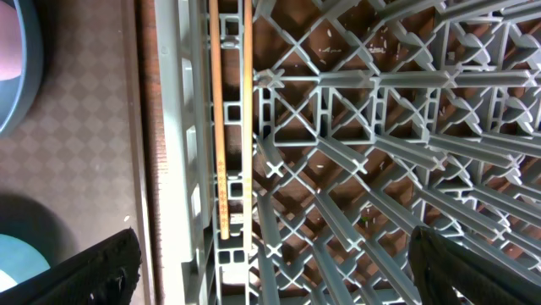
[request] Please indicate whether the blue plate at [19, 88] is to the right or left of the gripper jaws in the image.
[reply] Left
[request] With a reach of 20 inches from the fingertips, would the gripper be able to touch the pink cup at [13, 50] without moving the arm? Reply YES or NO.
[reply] YES
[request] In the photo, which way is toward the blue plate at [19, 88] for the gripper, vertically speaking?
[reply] Up
